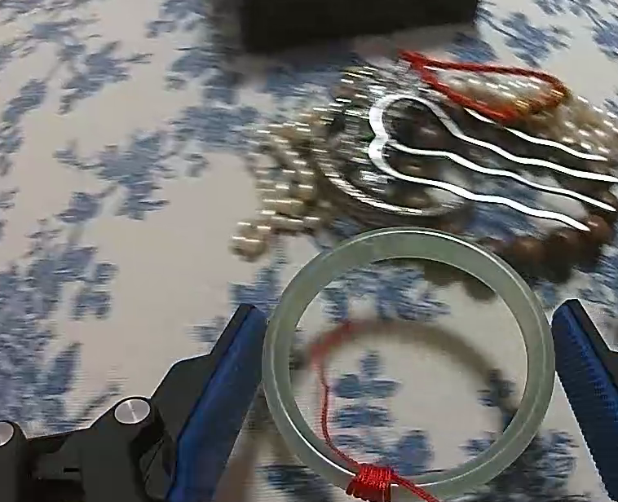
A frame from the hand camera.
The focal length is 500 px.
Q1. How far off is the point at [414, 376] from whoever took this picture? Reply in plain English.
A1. The camera sees the point at [414, 376] at a depth of 139mm.

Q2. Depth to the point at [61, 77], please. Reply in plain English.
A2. The camera sees the point at [61, 77] at a depth of 229mm.

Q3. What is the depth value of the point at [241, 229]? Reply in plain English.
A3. The point at [241, 229] is at a depth of 171mm.

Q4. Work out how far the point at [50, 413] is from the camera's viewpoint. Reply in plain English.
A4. The range from the camera to the point at [50, 413] is 137mm.

